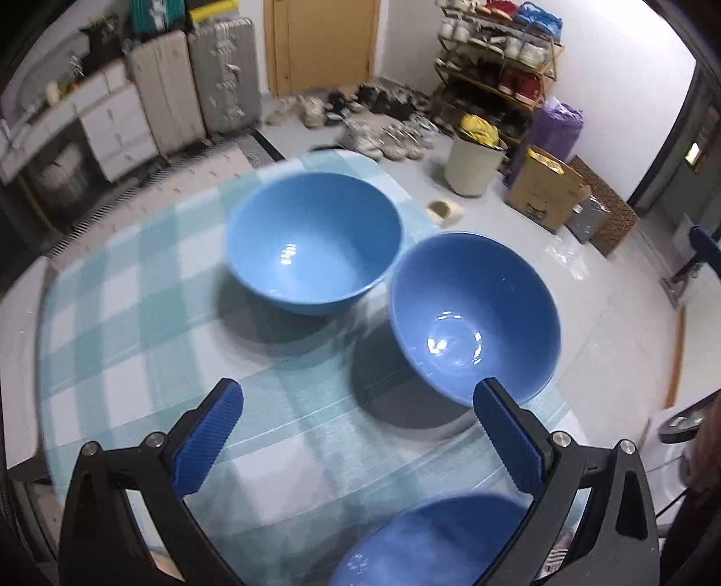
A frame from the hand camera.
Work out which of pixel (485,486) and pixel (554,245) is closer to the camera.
pixel (485,486)
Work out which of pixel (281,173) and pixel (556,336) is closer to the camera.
pixel (556,336)
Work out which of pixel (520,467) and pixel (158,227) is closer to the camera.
pixel (520,467)
